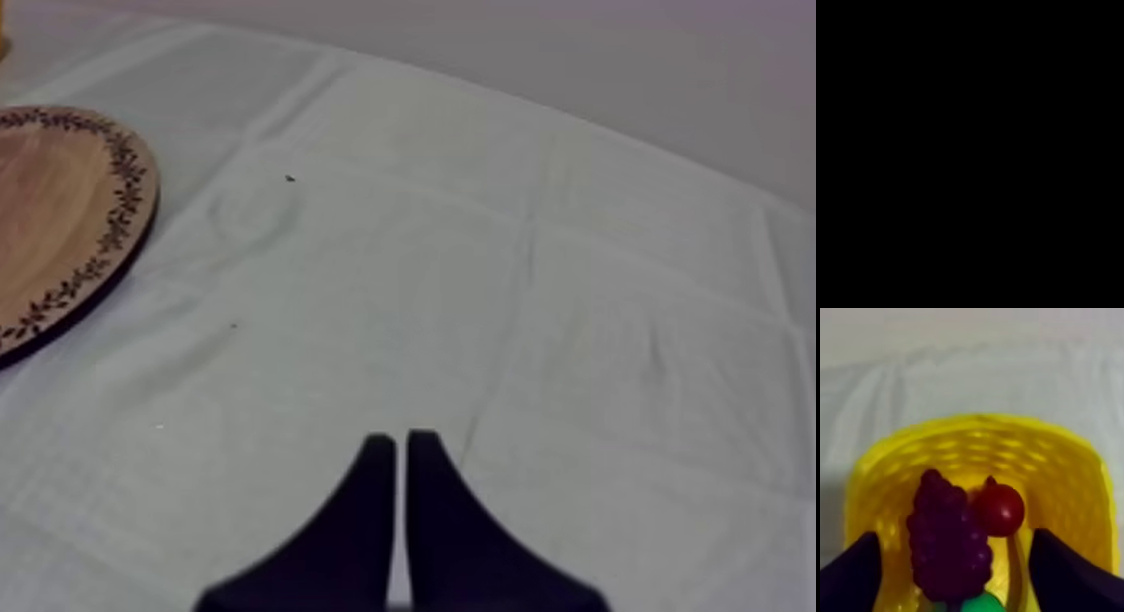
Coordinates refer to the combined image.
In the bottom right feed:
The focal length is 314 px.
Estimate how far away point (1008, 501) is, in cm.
28.4
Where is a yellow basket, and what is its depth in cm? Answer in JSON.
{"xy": [1066, 469], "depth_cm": 25.8}
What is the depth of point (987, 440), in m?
0.269
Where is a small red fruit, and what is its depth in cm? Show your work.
Location: (1000, 509)
Opposite edges: (976, 494), (1021, 525)
Size in pixels = sqrt((1021 - 976)^2 + (525 - 494)^2) = 55 px
Physical size ≈ 5.2 cm
Depth = focal length * physical size / size in pixels = 314 * 5.2 / 55 = 29.7 cm
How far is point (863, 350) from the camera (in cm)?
38.4
